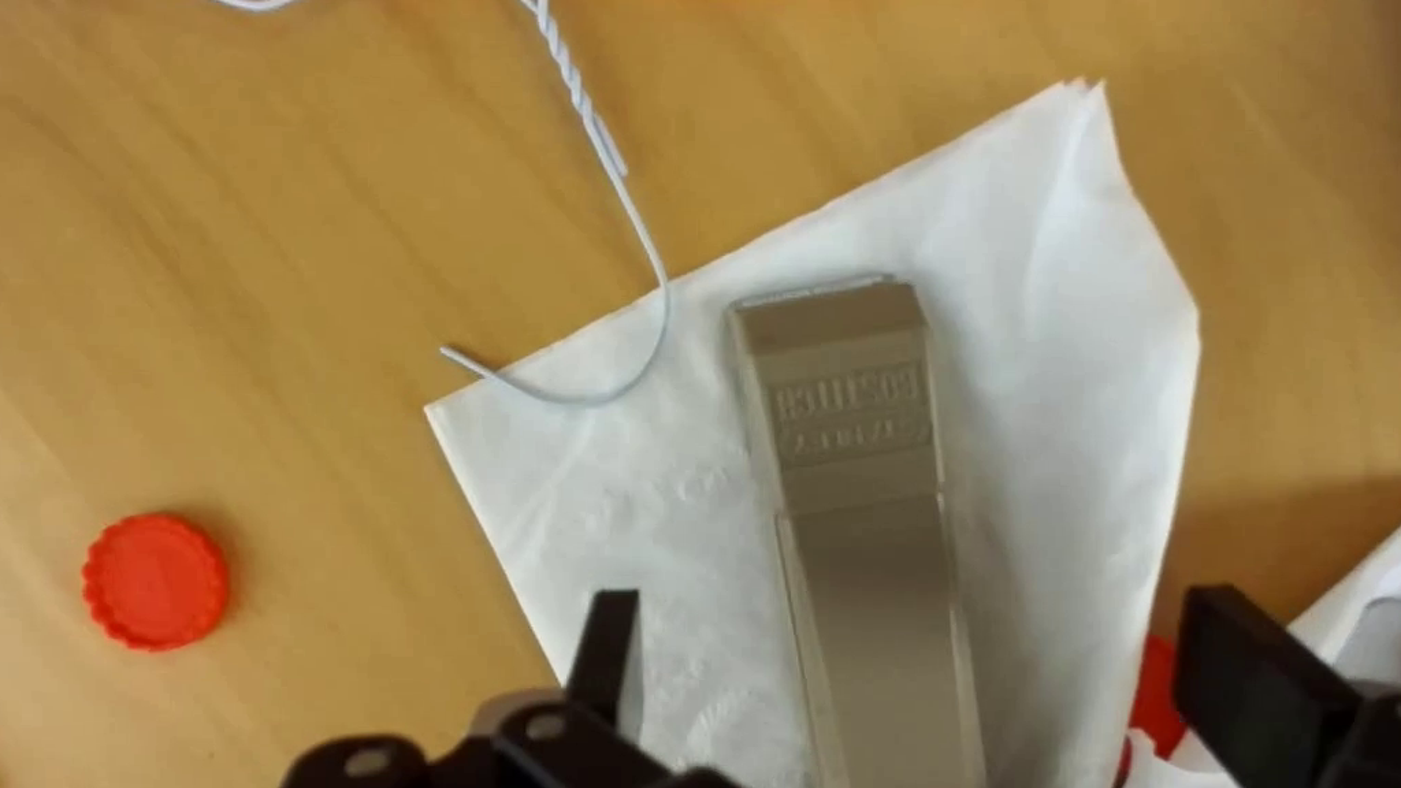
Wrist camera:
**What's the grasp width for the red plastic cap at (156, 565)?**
It measures about 3.4 centimeters.

